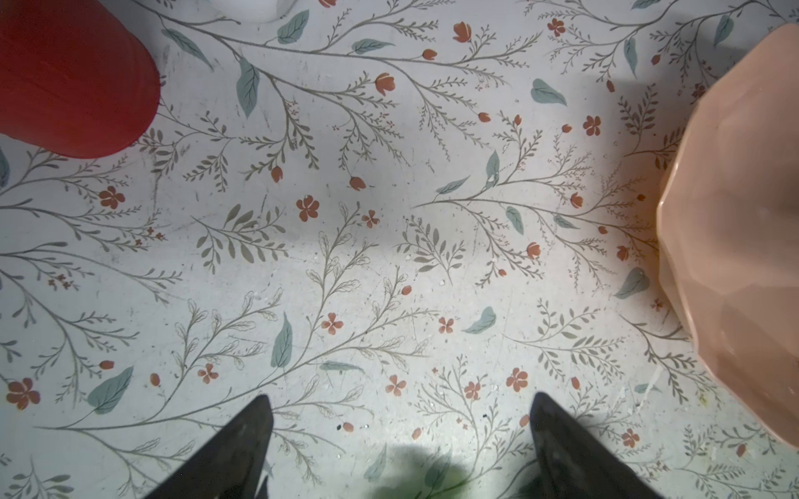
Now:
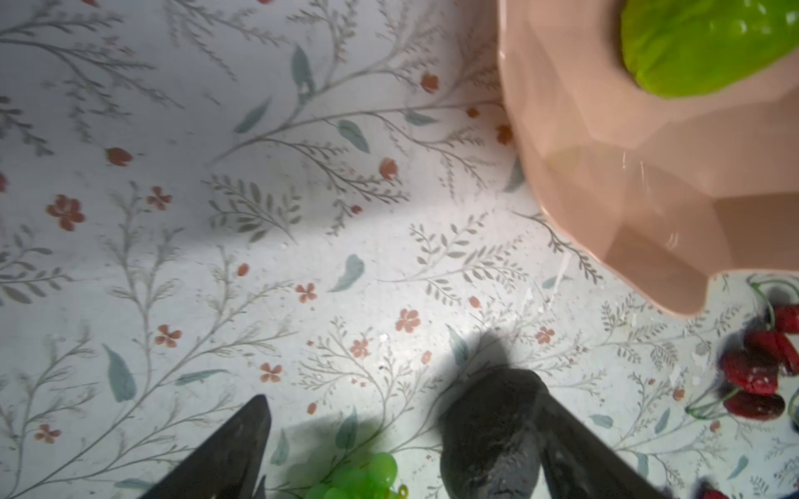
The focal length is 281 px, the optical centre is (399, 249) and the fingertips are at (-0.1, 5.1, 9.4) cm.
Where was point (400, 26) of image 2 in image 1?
[565, 159]
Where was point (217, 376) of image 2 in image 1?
[354, 372]
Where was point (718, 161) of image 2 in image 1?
out of view
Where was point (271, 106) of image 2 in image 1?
[467, 182]
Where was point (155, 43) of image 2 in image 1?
[408, 124]
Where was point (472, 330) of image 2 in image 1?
[568, 409]
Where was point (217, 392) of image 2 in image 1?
[347, 387]
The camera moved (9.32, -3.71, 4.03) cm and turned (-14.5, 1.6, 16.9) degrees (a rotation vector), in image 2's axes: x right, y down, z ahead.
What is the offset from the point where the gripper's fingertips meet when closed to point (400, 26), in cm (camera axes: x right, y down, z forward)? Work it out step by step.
Same point in image 1: (565, 159)
Lens distortion: small
With the camera's turn undone = (565, 159) rotated by (14.5, -1.6, -16.9) degrees = (530, 22)
Shift in x = 530 − 400 = 130 px
Pixels from centre = 530 − 399 = 131 px
Depth = (focal length × move right − pixels from centre × move ahead) / shift = (281 × 9.32 − 131 × 4.03) / 130 = (2618.92 − 527.93) / 130 = 2090.99 / 130 = 16.1 cm
Right of the camera ≈ 0.0 cm
Down from the camera ≈ -12.0 cm
Offset = (right, down, depth) − fingertips = (0.0, -12.0, 16.1) − (-0.1, 5.1, 9.4) = (0.1, -17.1, 6.7) cm
Would closing now pinch that exact spot? no
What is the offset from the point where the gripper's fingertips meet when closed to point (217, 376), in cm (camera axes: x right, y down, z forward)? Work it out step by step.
Same point in image 1: (354, 372)
Lens distortion: small
With the camera's turn undone = (354, 372) rotated by (14.5, -1.6, -16.9) degrees = (375, 303)
Shift in x = 375 − 217 = 158 px
Pixels from centre = 375 − 399 = -24 px
Depth = (focal length × move right − pixels from centre × move ahead) / shift = (281 × 9.32 − (-24) × 4.03) / 158 = (2618.92 − (-96.72)) / 158 = 2715.64 / 158 = 17.2 cm
Right of the camera ≈ -11.2 cm
Down from the camera ≈ 7.3 cm
Offset = (right, down, depth) − fingertips = (-11.2, 7.3, 17.2) − (-0.1, 5.1, 9.4) = (-11.1, 2.2, 7.8) cm
Would closing now pinch that exact spot? no
